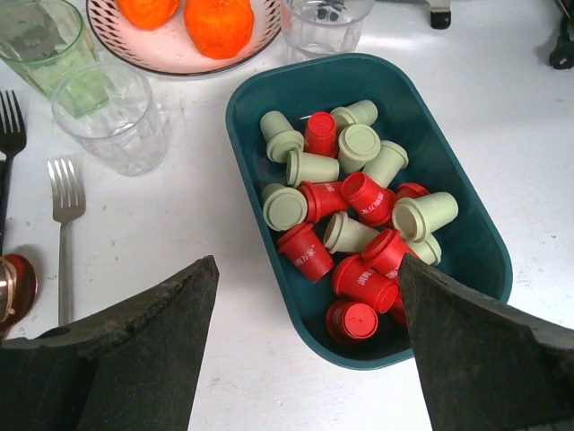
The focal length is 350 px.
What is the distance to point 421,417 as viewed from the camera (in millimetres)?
267

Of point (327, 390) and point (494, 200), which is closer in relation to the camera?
point (327, 390)

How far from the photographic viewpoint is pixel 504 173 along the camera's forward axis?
0.35 m

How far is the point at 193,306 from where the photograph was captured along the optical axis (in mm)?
120

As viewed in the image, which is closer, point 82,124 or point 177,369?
point 177,369

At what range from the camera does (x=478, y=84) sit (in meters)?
0.39

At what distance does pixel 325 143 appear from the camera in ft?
1.01

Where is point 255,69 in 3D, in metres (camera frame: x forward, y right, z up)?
(0.376, -0.035, 0.158)

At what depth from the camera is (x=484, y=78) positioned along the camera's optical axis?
1.281 ft

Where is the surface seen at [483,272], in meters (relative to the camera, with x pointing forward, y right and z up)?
(0.267, 0.150, -0.043)

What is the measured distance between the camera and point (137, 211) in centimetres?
31.1

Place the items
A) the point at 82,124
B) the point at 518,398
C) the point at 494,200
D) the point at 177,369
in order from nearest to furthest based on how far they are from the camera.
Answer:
the point at 518,398, the point at 177,369, the point at 82,124, the point at 494,200

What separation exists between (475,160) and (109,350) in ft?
1.22

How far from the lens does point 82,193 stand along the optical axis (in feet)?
1.02

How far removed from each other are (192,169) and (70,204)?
11.0 cm

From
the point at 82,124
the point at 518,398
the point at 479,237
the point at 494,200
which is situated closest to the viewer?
the point at 518,398

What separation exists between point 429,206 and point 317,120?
4.62 inches

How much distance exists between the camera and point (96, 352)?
0.216ft

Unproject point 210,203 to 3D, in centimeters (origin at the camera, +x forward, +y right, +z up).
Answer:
(31.8, -7.0, 1.2)

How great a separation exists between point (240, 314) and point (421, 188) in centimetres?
18.5

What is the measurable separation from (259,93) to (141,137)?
4.17 inches

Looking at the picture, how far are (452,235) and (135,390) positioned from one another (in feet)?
0.91

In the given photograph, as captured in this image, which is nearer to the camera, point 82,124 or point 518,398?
point 518,398
